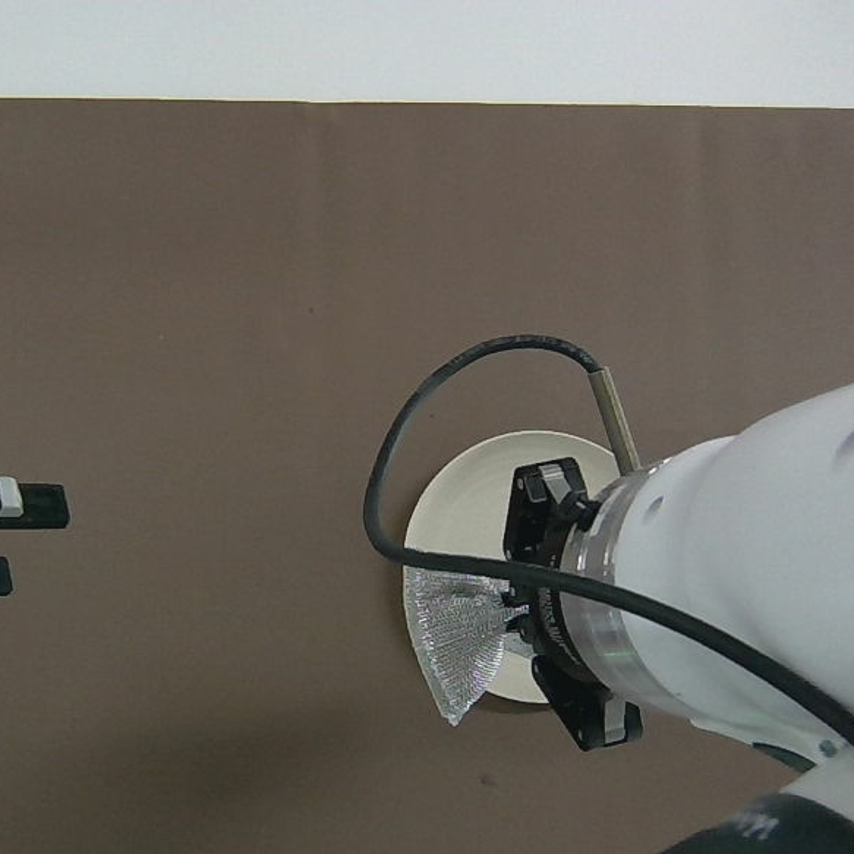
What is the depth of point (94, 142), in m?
0.890
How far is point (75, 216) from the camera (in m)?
0.888
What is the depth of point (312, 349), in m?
0.881
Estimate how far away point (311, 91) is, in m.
0.903
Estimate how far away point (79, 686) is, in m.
0.844
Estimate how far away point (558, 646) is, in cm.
37.9
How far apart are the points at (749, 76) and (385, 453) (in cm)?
47.8
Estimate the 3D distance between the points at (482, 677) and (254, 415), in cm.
43.3
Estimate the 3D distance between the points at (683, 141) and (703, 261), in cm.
11.0
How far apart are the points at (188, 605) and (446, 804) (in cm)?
27.2
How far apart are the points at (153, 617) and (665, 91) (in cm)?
65.6
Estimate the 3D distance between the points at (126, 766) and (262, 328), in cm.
39.3
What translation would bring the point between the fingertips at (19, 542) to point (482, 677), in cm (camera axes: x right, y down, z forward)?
24.0, 6.6, -3.6
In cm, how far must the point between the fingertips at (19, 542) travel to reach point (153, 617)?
32.3
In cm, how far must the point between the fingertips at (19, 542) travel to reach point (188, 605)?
32.7
